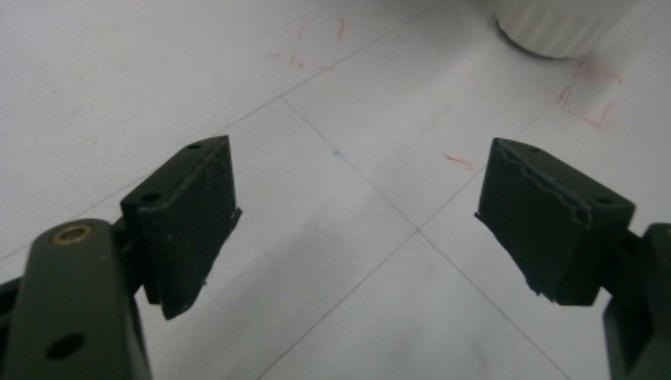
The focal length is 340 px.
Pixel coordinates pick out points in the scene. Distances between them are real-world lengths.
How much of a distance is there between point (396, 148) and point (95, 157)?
134 millimetres

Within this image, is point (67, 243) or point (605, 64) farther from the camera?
point (605, 64)

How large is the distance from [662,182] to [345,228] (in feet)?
0.505

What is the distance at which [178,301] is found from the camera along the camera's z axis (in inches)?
3.02

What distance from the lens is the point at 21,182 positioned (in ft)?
0.458

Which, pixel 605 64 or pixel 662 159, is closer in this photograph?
pixel 662 159

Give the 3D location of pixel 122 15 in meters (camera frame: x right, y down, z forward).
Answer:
(-0.119, -0.098, 0.190)

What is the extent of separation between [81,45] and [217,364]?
17.4 cm

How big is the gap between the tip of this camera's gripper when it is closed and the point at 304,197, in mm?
44

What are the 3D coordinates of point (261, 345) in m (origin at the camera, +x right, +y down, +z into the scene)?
(-0.026, 0.054, 0.119)

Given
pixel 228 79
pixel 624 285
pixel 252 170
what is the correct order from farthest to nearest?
pixel 228 79 > pixel 252 170 > pixel 624 285

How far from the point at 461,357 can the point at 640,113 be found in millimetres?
166

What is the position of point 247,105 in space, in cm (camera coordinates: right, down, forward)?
(-4.3, -4.1, 16.7)

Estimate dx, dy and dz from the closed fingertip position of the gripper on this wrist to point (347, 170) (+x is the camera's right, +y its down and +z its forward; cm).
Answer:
(0.1, -0.4, 4.7)

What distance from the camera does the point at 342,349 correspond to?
120mm

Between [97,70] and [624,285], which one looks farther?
[97,70]

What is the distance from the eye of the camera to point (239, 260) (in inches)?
5.20

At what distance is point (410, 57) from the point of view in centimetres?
19.1

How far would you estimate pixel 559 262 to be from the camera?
0.073 m

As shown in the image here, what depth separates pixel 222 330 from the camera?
120mm

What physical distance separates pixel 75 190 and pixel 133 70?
69mm

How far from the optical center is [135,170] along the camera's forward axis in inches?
5.76

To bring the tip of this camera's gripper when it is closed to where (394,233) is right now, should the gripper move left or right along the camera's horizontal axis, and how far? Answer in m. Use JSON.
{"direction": "right", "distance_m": 0.020}

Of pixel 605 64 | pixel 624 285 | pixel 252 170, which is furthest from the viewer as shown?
pixel 605 64

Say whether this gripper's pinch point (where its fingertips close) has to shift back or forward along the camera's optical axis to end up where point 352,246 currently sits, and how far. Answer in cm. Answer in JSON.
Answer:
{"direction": "forward", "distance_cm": 3.0}

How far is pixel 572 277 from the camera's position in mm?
72

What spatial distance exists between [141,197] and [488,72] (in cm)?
18.5
